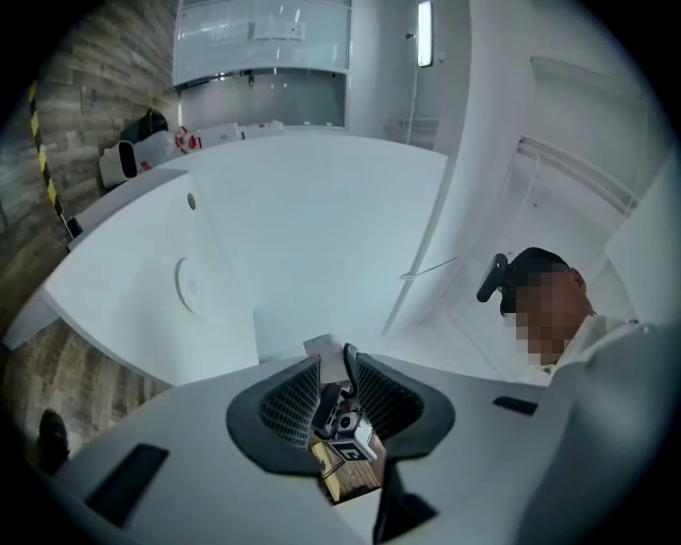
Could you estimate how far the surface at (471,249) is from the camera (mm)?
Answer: 1809 mm.
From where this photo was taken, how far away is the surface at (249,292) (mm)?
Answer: 881 mm.
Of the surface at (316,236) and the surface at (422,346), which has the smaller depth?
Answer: The surface at (316,236).
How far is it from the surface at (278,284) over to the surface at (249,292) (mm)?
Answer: 179 mm.
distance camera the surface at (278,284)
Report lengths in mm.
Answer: 942 mm.
